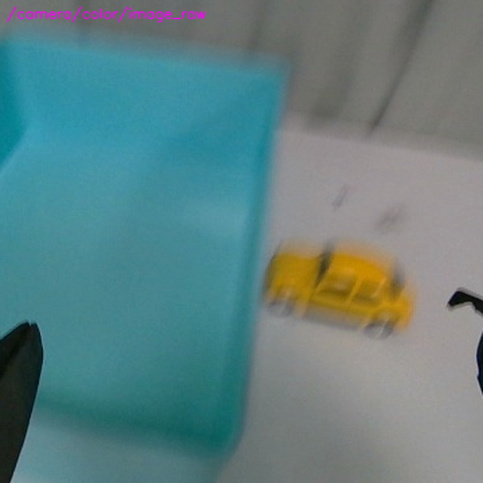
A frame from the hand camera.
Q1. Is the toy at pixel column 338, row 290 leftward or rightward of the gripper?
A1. right

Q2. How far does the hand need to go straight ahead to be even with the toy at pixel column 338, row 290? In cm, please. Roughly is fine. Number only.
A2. 21

